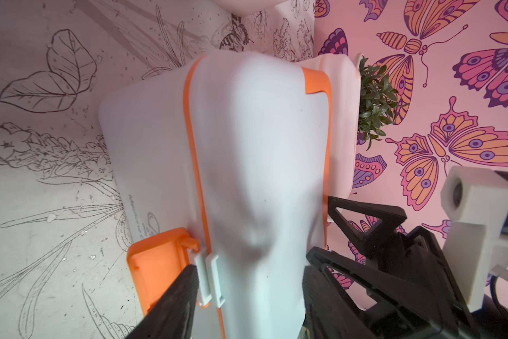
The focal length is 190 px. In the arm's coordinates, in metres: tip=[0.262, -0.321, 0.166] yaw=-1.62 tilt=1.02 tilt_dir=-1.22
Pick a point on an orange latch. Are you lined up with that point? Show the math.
Orange latch: pixel (153, 260)
Where the gripper would land if lowered vertically: (242, 271)
Error right in the image ≈ -0.024 m
Error up in the image ≈ 0.006 m
Image right, in the arm's axes = (cos(yaw), sin(yaw)) = (cos(-1.62), sin(-1.62)) = (-0.049, -0.999)
Image up, in the arm's axes = (-sin(yaw), cos(yaw)) = (0.999, -0.049)
Move = error right * image right + error up * image up = -0.024 * (-0.049, -0.999) + 0.006 * (0.999, -0.049) = (0.007, 0.024) m
New position = tip + move = (0.262, -0.321) + (0.007, 0.024) = (0.269, -0.297) m
Distance to move = sqrt(0.007^2 + 0.024^2) = 0.025 m
Lined up (within 0.02 m)? 0.025 >= 0.02, so no
